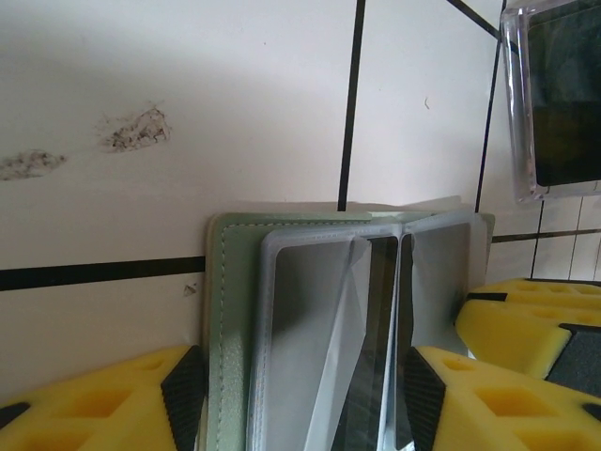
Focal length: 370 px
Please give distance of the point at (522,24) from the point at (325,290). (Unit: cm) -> Approximately 16.6 centimetres.
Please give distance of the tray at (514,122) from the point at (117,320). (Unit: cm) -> Approximately 21.0 centimetres.
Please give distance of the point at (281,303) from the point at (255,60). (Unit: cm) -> Approximately 6.4 centimetres.
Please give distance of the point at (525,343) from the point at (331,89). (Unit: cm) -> Approximately 11.0 centimetres.
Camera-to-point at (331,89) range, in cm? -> Estimated at 11.2 centimetres.
